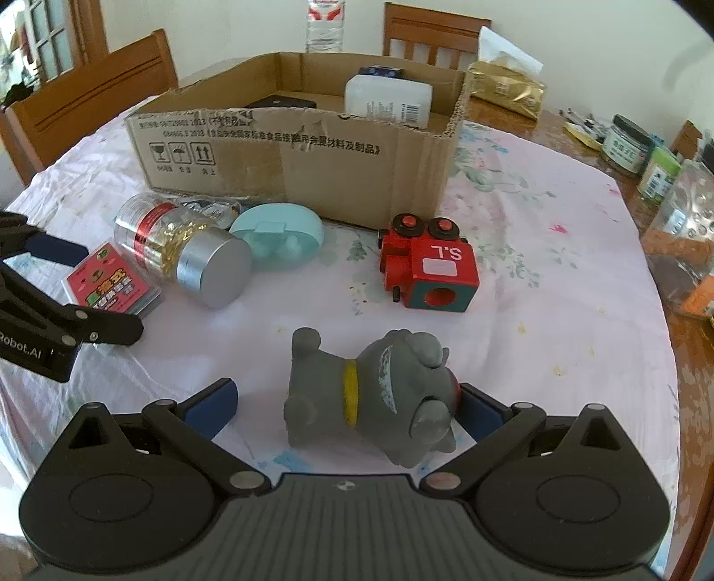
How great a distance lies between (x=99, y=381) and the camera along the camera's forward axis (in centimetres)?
14.5

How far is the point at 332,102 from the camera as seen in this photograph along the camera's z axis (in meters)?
0.340

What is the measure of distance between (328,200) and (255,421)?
0.442ft

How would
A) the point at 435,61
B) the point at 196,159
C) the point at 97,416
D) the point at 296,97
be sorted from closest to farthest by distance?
the point at 97,416
the point at 196,159
the point at 296,97
the point at 435,61

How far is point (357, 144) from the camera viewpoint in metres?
0.162

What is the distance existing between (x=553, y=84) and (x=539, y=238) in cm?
119.0

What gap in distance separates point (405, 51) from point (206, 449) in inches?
52.07

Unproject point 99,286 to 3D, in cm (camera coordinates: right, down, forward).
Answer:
(-15.8, -1.3, 17.1)

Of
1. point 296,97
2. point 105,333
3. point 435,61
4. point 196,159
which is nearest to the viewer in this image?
point 105,333

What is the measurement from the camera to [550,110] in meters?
0.936

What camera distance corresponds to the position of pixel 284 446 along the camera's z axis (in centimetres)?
13.4

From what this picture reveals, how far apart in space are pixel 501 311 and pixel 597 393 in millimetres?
78

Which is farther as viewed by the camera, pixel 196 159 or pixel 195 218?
pixel 196 159

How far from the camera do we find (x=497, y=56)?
367 mm

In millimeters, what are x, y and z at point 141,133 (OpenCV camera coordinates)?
(-158, -134, 197)

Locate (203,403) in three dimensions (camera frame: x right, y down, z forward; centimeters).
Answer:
(-4.7, 3.2, 10.1)

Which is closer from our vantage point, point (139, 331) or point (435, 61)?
point (139, 331)

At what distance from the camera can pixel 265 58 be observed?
317 millimetres

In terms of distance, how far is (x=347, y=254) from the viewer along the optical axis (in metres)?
0.201

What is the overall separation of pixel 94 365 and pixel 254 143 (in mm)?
164

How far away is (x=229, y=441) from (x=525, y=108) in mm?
552

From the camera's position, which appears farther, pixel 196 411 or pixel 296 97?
pixel 296 97

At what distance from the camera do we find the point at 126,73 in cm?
44.0
